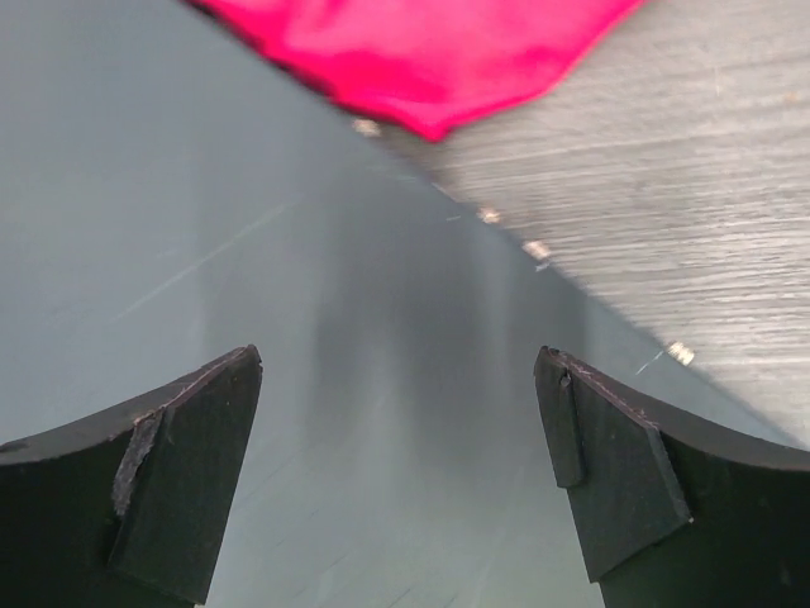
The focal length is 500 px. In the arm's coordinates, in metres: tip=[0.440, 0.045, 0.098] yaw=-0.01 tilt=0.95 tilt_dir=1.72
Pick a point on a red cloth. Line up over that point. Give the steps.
Red cloth: pixel (434, 66)
Where the gripper would land: (421, 357)
Error right in the picture ≈ 0.002 m
Error up in the picture ≈ 0.123 m
Picture right, in the arm's axes = (cos(yaw), sin(yaw)) = (cos(-0.01), sin(-0.01)) = (1.000, -0.010)
Picture up, in the arm's axes = (-sin(yaw), cos(yaw)) = (0.010, 1.000)
Move = error right · picture right + error up · picture up = 0.002 · (1.000, -0.010) + 0.123 · (0.010, 1.000) = (0.003, 0.123) m
Target = tip + move = (0.440, 0.045) + (0.003, 0.123) = (0.443, 0.168) m
Distance to move = √(0.003² + 0.123²) = 0.123 m
Lined up before moving (within 0.02 m)? 0.123 ≥ 0.02, so no
